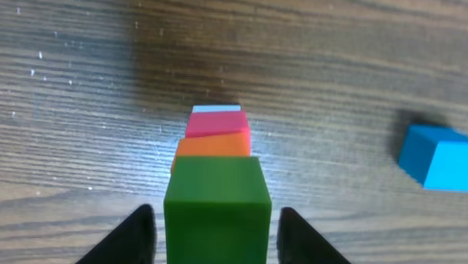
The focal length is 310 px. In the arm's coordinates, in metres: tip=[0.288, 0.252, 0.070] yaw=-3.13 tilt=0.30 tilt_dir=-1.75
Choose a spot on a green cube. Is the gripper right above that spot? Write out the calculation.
Green cube: at (217, 233)
Where the gripper would land: (216, 220)
Offset right in the picture ~ 0.000 m
Offset up in the picture ~ 0.006 m (as if seen from straight overhead; perspective puts the point's pixel below the landing spot)
Picture right, in the arm's axes = (cos(yaw), sin(yaw)) = (cos(-3.13), sin(-3.13)) = (-1.000, -0.012)
Picture up, in the arm's axes = (-sin(yaw), cos(yaw)) = (0.012, -1.000)
Move = offset right * picture right + offset up * picture up = 0.000 * (-1.000, -0.012) + 0.006 * (0.012, -1.000) = (0.000, -0.006) m
Target = tip + move = (0.288, 0.252) + (0.000, -0.006) = (0.288, 0.246) m
Length of the move = sqrt(0.000**2 + (-0.006)**2) = 0.006 m
Lined up (within 0.02 m)? 0.006 < 0.02, so yes
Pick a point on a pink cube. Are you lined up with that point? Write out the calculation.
Pink cube: at (217, 124)
Where the gripper would land: (216, 220)
Offset right in the picture ~ 0.000 m
Offset up in the picture ~ 0.019 m
Picture right, in the arm's axes = (cos(yaw), sin(yaw)) = (cos(-3.13), sin(-3.13)) = (-1.000, -0.012)
Picture up, in the arm's axes = (-sin(yaw), cos(yaw)) = (0.012, -1.000)
Move = offset right * picture right + offset up * picture up = 0.000 * (-1.000, -0.012) + 0.019 * (0.012, -1.000) = (0.000, -0.019) m
Target = tip + move = (0.288, 0.252) + (0.000, -0.019) = (0.288, 0.233) m
Length of the move = sqrt(0.000**2 + (-0.019)**2) = 0.019 m
Lined up (within 0.02 m)? 0.019 < 0.02, so yes
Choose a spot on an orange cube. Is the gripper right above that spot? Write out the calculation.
Orange cube: at (213, 146)
Where the gripper would land: (216, 220)
Offset right in the picture ~ -0.002 m
Offset up in the picture ~ 0.017 m
Picture right, in the arm's axes = (cos(yaw), sin(yaw)) = (cos(-3.13), sin(-3.13)) = (-1.000, -0.012)
Picture up, in the arm's axes = (-sin(yaw), cos(yaw)) = (0.012, -1.000)
Move = offset right * picture right + offset up * picture up = -0.002 * (-1.000, -0.012) + 0.017 * (0.012, -1.000) = (0.002, -0.017) m
Target = tip + move = (0.288, 0.252) + (0.002, -0.017) = (0.290, 0.235) m
Length of the move = sqrt(0.002**2 + (-0.017)**2) = 0.017 m
Lined up (within 0.02 m)? 0.017 < 0.02, so yes
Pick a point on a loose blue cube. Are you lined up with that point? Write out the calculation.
Loose blue cube: at (444, 156)
Where the gripper would land: (216, 220)
Offset right in the picture ~ 0.113 m
Offset up in the picture ~ -0.006 m (as if seen from straight overhead; perspective puts the point's pixel above the landing spot)
Picture right, in the arm's axes = (cos(yaw), sin(yaw)) = (cos(-3.13), sin(-3.13)) = (-1.000, -0.012)
Picture up, in the arm's axes = (-sin(yaw), cos(yaw)) = (0.012, -1.000)
Move = offset right * picture right + offset up * picture up = 0.113 * (-1.000, -0.012) + (-0.006) * (0.012, -1.000) = (-0.113, 0.005) m
Target = tip + move = (0.288, 0.252) + (-0.113, 0.005) = (0.175, 0.257) m
Length of the move = sqrt((-0.113)**2 + 0.005**2) = 0.113 m
Lined up (within 0.02 m)? 0.113 >= 0.02, so no
